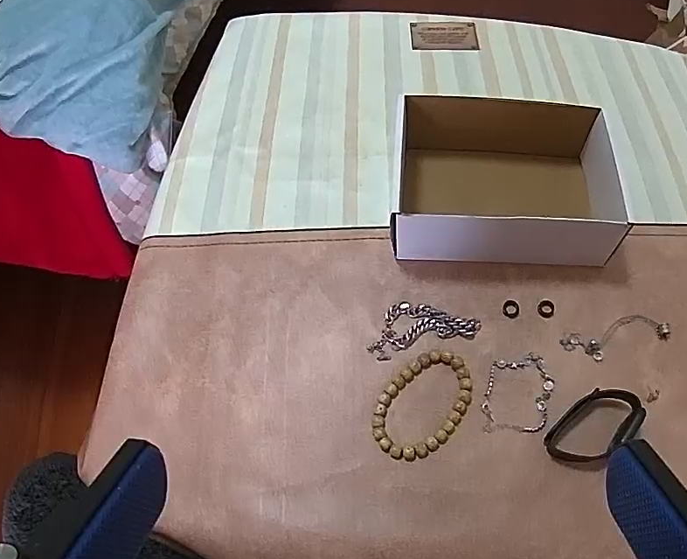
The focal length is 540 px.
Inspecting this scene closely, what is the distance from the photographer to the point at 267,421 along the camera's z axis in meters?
0.388

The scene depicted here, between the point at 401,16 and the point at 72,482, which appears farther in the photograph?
the point at 401,16

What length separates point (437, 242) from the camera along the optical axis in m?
0.405

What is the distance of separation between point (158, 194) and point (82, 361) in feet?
1.841

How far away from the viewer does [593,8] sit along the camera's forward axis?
124.0 centimetres

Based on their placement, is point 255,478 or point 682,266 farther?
point 682,266

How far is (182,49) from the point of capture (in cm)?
64.0

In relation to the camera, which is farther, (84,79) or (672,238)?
(84,79)

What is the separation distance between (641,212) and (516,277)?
14.7 cm

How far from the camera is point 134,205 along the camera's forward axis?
621 mm

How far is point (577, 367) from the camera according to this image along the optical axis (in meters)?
0.383

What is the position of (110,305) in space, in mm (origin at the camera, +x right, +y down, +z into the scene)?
(-442, 48, 949)

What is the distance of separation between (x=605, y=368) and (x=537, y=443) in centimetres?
8.3

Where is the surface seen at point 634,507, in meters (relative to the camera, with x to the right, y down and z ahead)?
(0.058, 0.046, 0.089)

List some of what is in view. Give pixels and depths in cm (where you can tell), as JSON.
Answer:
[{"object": "box", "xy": [509, 235], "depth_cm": 38.6}, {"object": "wooden bead bracelet", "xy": [423, 406]}]

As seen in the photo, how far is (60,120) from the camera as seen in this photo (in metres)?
0.476

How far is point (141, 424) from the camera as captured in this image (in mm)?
393

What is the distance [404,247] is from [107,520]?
0.352 meters
